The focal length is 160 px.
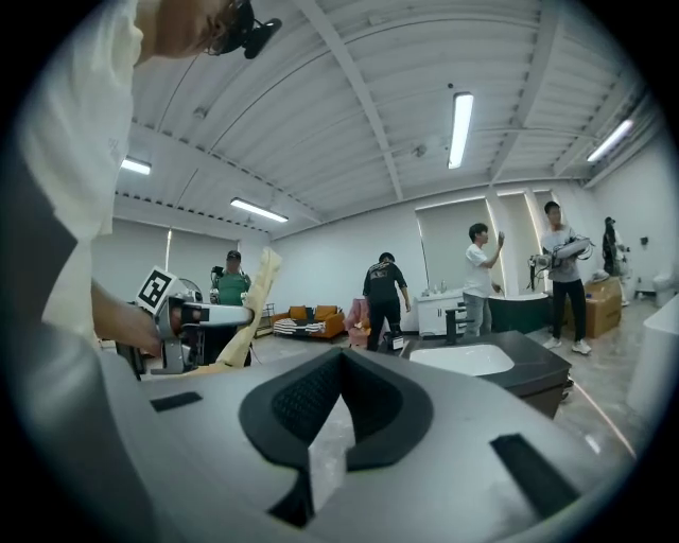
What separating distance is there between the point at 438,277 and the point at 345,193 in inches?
98.35

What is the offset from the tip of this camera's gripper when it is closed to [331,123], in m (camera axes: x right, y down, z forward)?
(-0.087, -1.711, 1.334)

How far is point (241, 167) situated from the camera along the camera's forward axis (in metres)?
1.874

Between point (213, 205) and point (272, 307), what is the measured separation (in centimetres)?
305.1

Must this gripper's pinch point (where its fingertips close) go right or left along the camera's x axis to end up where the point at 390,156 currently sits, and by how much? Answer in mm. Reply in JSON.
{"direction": "right", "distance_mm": 693}

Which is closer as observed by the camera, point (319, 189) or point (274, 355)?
point (274, 355)

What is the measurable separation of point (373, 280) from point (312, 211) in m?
2.363

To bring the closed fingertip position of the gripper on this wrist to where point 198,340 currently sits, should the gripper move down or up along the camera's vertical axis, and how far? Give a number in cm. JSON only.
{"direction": "down", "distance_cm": 5.5}

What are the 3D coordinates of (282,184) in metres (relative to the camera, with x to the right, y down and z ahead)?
(-0.987, -1.473, 2.481)

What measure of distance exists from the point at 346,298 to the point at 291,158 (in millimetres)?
2917

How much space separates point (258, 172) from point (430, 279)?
141.09 inches

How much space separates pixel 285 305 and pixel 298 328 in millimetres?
1248

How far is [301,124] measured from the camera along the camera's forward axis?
140.6 centimetres

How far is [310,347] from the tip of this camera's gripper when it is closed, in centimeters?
319.9

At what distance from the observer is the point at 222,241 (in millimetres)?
3520

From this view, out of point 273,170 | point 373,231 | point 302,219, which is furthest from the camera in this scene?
point 302,219

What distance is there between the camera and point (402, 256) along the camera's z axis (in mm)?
3149

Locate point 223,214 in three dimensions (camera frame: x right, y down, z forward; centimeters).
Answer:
(-271.5, -126.8, 313.0)

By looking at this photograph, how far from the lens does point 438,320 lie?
2293mm

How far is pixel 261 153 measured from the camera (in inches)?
67.69

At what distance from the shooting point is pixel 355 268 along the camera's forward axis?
3569mm

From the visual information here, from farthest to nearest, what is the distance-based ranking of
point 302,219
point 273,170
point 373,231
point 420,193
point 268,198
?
point 302,219
point 373,231
point 420,193
point 268,198
point 273,170

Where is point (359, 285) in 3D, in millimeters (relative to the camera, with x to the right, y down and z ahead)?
(428, 373, 3501)

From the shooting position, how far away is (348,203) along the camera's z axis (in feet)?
11.325

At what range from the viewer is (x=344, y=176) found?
2492 millimetres

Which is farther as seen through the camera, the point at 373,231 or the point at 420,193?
the point at 373,231
